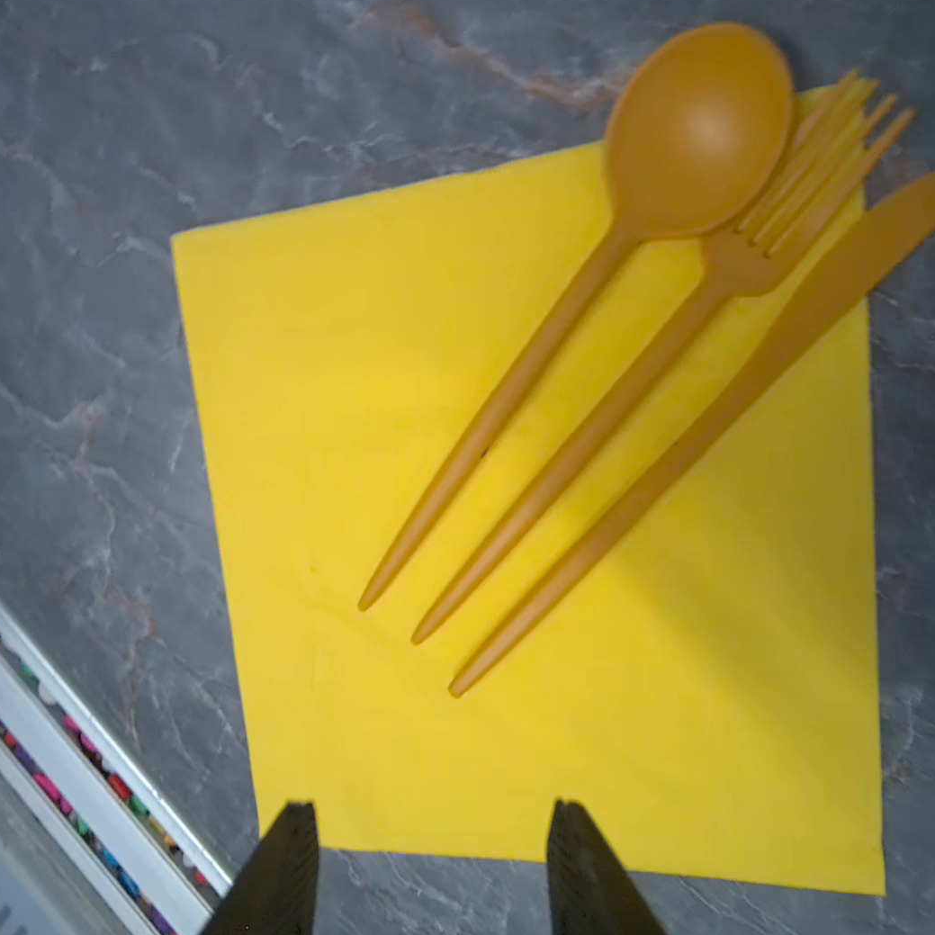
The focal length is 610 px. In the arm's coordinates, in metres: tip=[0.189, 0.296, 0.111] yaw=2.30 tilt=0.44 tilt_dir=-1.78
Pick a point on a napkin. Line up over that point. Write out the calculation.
Napkin: pixel (490, 720)
Where the gripper would land: (506, 628)
Offset right in the image ~ -0.005 m
Offset up in the image ~ -0.030 m
Image right, in the arm's axes = (cos(yaw), sin(yaw)) = (cos(2.30), sin(2.30)) = (-0.666, 0.746)
Image up, in the arm's axes = (-sin(yaw), cos(yaw)) = (-0.746, -0.666)
Move = offset right * image right + offset up * image up = -0.005 * (-0.666, 0.746) + (-0.030) * (-0.746, -0.666) = (0.026, 0.016) m
Goal = tip + move = (0.189, 0.296) + (0.026, 0.016) = (0.215, 0.312) m
Length of the move = sqrt(0.026**2 + 0.016**2) = 0.031 m
Lined up before moving (within 0.02 m)? 0.031 >= 0.02, so no
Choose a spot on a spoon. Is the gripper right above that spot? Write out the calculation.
Spoon: pixel (697, 130)
Where the gripper would land: (506, 628)
Offset right in the image ~ 0.047 m
Offset up in the image ~ 0.126 m
Image right, in the arm's axes = (cos(yaw), sin(yaw)) = (cos(2.30), sin(2.30)) = (-0.666, 0.746)
Image up, in the arm's axes = (-sin(yaw), cos(yaw)) = (-0.746, -0.666)
Move = offset right * image right + offset up * image up = 0.047 * (-0.666, 0.746) + 0.126 * (-0.746, -0.666) = (-0.125, -0.049) m
Goal = tip + move = (0.189, 0.296) + (-0.125, -0.049) = (0.064, 0.247) m
Length of the move = sqrt((-0.125)**2 + (-0.049)**2) = 0.134 m
Lined up (within 0.02 m)? 0.134 >= 0.02, so no
